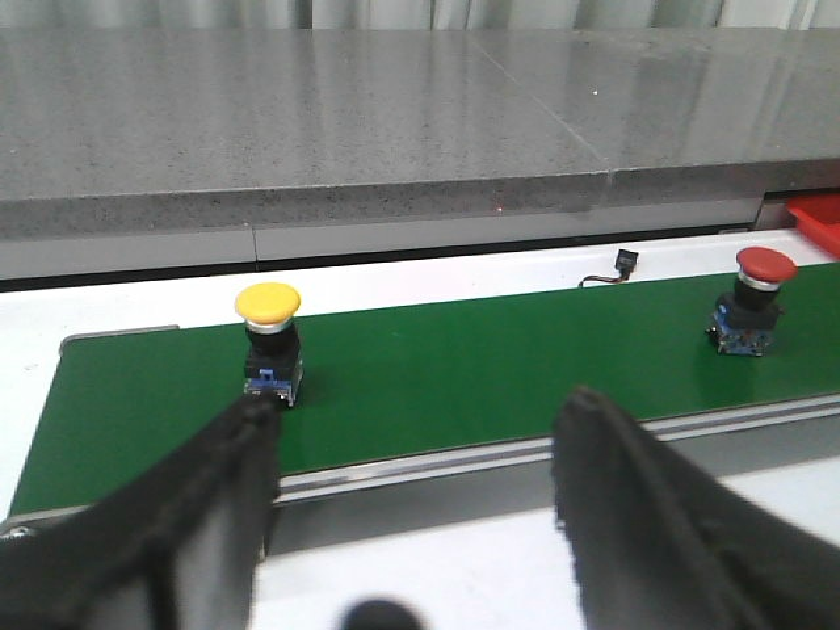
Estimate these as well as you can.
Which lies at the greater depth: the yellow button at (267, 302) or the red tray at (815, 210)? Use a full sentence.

Between the yellow button at (267, 302) and the red tray at (815, 210), the more distant from the lens is the red tray.

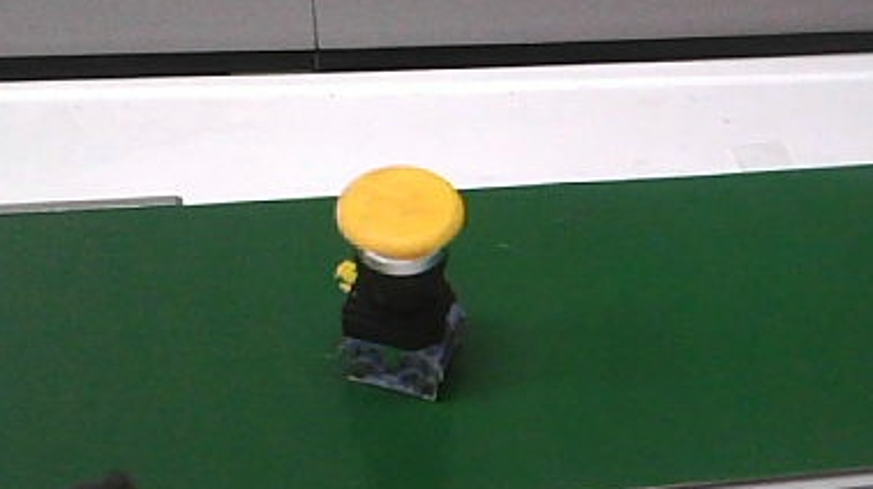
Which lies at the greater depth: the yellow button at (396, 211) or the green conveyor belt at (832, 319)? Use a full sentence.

Between the yellow button at (396, 211) and the green conveyor belt at (832, 319), the more distant from the lens is the green conveyor belt.

